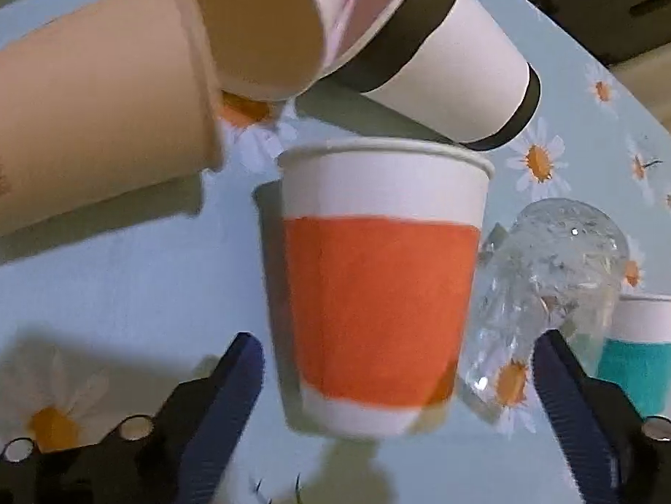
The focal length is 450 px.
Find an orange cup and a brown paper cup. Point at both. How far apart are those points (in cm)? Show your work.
Orange cup: at (382, 227), depth ≈ 13.2 cm
Brown paper cup: at (102, 102), depth ≈ 9.2 cm
Gap in the image plane ≈ 7.6 cm
Depth gap = 13.2 - 9.2 = 4.0 cm
Total distance = √(gap in the image plane² + depth gap²) = √(7.6² + 4.0²) = 8.6 cm
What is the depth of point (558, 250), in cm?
20.6
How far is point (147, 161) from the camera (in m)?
0.109
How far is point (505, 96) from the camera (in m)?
0.191
